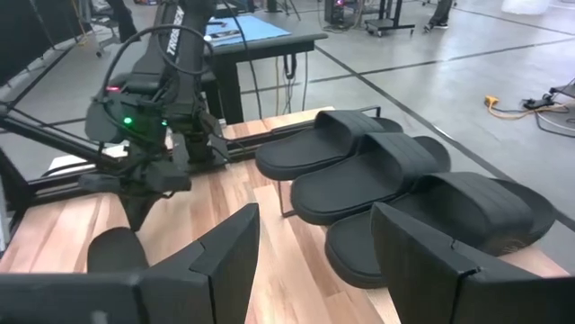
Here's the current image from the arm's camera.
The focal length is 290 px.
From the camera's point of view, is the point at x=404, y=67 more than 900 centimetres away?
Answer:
No
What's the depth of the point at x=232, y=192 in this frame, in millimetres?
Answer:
621 millimetres
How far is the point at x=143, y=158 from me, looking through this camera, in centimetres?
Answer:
48.5 centimetres
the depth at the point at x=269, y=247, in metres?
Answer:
0.506 metres
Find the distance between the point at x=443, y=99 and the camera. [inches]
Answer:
113.3 inches
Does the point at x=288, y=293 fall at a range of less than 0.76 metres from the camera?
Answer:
Yes
